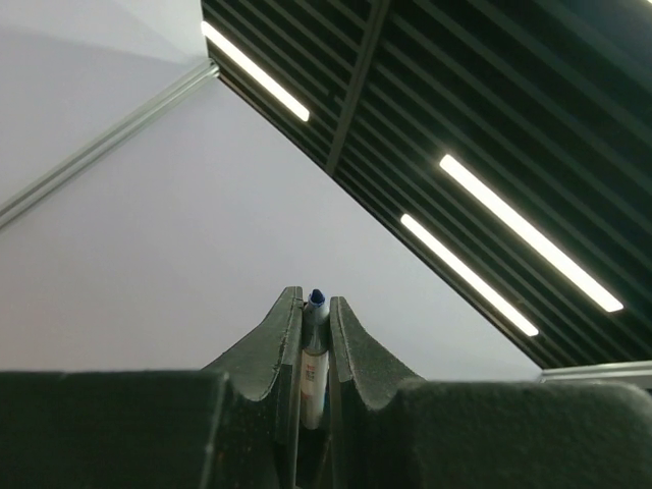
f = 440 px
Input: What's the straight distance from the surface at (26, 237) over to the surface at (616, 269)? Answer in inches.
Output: The surface at (26, 237) and the surface at (616, 269) are 94.4 in apart.
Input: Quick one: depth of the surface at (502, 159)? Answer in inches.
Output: The camera sees the surface at (502, 159) at a depth of 85.4 in.
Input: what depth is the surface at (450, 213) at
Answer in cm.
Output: The z-distance from the camera to the surface at (450, 213) is 266.0 cm.
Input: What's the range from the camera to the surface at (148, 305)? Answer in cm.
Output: The surface at (148, 305) is at a depth of 84.1 cm.
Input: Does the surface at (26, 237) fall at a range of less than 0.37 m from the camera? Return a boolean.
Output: False
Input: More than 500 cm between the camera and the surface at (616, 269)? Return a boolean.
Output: False
